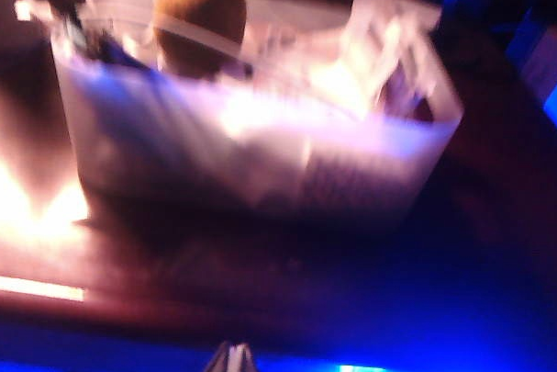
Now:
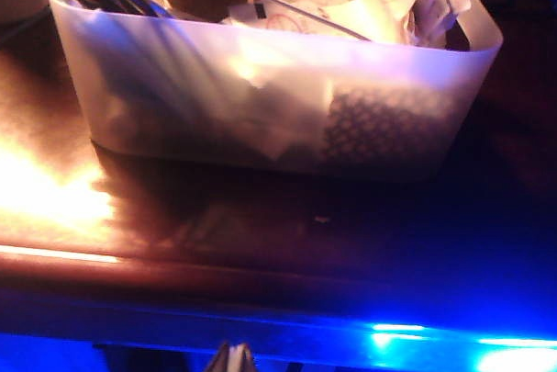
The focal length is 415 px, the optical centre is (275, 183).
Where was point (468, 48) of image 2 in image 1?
[431, 120]
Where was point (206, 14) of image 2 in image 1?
[199, 69]
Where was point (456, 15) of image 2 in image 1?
[422, 93]
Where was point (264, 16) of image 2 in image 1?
[252, 77]
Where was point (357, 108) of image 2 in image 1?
[331, 169]
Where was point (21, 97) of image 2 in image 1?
[12, 128]
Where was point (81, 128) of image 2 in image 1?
[69, 160]
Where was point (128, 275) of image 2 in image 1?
[106, 313]
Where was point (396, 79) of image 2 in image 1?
[367, 145]
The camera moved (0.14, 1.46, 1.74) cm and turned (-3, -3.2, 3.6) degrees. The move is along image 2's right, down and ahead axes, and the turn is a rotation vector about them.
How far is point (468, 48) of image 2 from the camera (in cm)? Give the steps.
Same point in image 1: (431, 120)
Lens distortion: small
Corrected for the turn = (431, 120) rotated by (3, 3.2, -3.6) degrees = (455, 85)
Parallax in y = 85 − 48 = 37 px
Pixels from centre = 85 − 183 = -98 px
Depth = (focal length × move down − pixels from centre × move ahead) ÷ parallax = (415 × 1.46 − (-98) × 1.74) ÷ 37 = (605.9 − (-170.52)) ÷ 37 = 776.42 ÷ 37 = 21.0 cm
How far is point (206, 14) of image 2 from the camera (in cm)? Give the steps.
Same point in image 1: (199, 69)
Lens distortion: small
Corrected for the turn = (199, 69) rotated by (3, 3.2, -3.6) degrees = (214, 51)
Parallax in y = 51 − 14 = 37 px
Pixels from centre = 51 − 183 = -132 px
Depth = (focal length × move down − pixels from centre × move ahead) ÷ parallax = (415 × 1.46 − (-132) × 1.74) ÷ 37 = (605.9 − (-229.68)) ÷ 37 = 835.58 ÷ 37 = 22.6 cm
